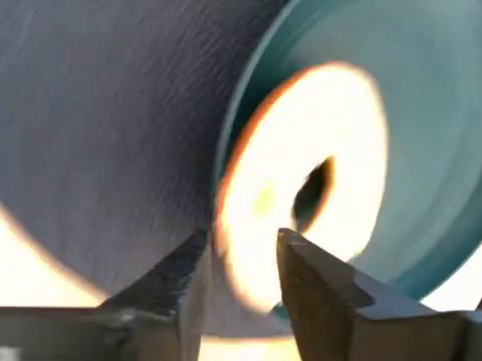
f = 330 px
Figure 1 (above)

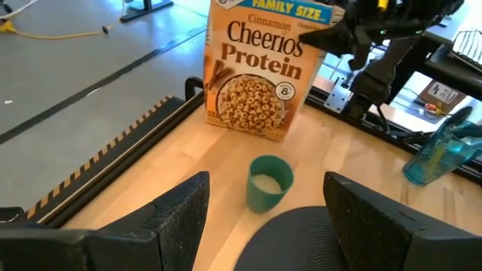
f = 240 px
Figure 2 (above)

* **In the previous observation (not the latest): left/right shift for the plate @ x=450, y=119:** right: 5.8 inches
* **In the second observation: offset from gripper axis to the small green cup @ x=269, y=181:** right: 1.6 inches, then down: 7.4 inches
